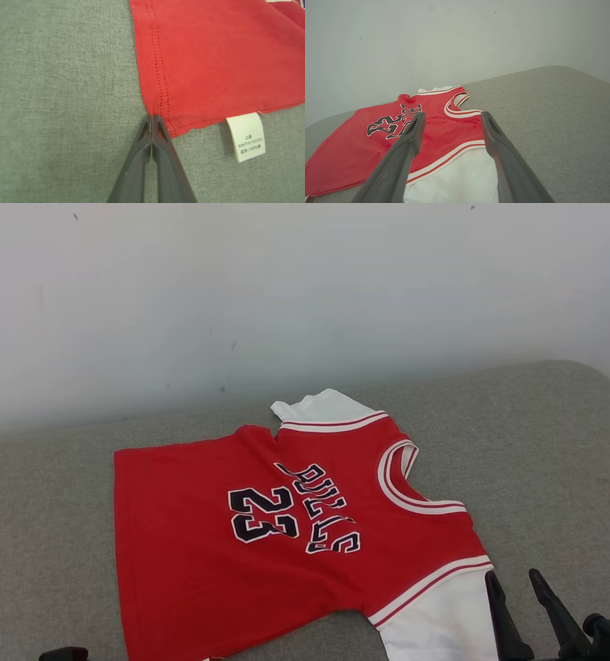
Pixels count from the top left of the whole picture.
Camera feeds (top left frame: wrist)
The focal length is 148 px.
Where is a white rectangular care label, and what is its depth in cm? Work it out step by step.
Pixel: (246, 137)
Opposite edges: (242, 115), (253, 157)
Size in pixels = sqrt((253 - 242)^2 + (157 - 115)^2) = 43 px
Physical size: about 3.1 cm
Distance from the camera = focal length * physical size / size in pixels = 148 * 3.1 / 43 = 10.7 cm
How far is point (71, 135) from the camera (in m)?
0.082
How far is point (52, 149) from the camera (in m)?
0.078
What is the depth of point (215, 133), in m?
0.106
